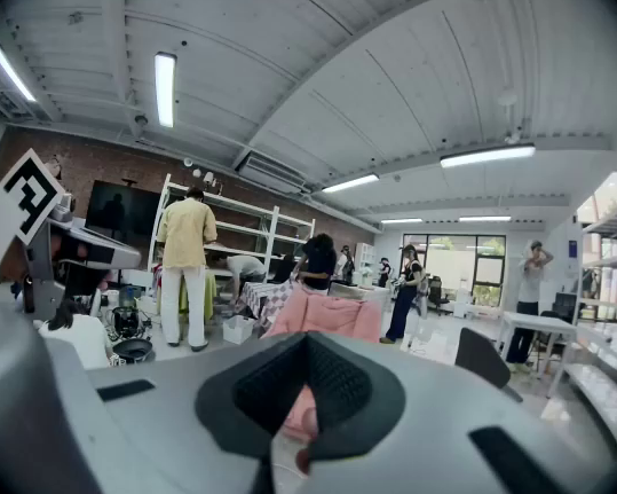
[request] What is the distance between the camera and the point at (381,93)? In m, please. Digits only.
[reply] 1.373
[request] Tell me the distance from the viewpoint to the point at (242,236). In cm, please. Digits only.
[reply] 346.9
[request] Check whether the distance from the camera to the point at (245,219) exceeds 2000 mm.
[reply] Yes.
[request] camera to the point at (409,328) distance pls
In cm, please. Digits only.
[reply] 300.1
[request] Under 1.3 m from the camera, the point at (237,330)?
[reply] No.
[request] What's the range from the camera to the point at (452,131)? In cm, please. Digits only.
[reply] 153.8
